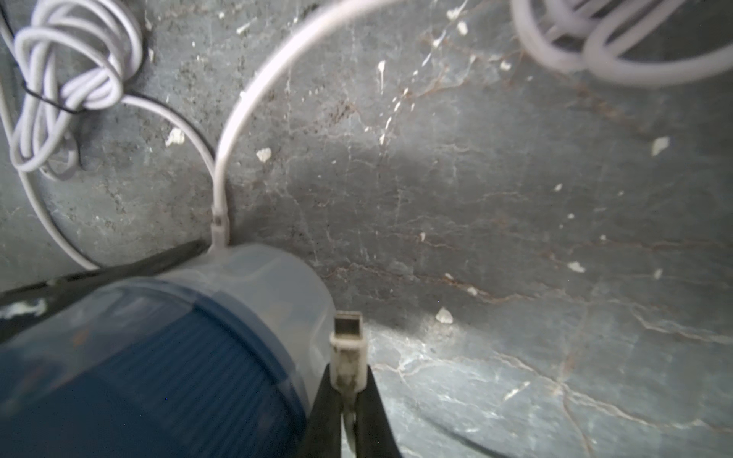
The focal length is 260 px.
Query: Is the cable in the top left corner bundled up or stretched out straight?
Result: It is coiled up into a bundle.
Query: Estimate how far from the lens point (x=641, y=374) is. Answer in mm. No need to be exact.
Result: 107
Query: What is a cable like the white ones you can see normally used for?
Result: It is normally used to carry electrical power or data between devices.
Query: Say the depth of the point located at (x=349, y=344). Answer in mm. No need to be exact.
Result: 73
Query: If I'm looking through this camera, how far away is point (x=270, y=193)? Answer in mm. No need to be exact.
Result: 129
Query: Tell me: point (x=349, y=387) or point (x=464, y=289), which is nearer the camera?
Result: point (x=349, y=387)
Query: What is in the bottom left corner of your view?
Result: A blue ribbed object with a translucent rim
